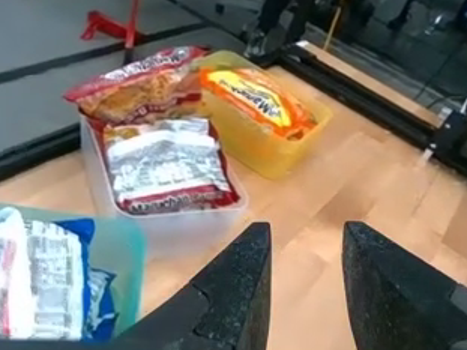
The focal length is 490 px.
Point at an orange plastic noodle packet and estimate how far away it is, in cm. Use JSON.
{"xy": [244, 84], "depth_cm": 61.2}
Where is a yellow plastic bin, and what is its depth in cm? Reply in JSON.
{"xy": [274, 155], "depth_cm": 58.1}
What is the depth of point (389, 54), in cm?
357.4
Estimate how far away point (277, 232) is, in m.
0.53
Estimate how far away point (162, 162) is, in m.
0.45
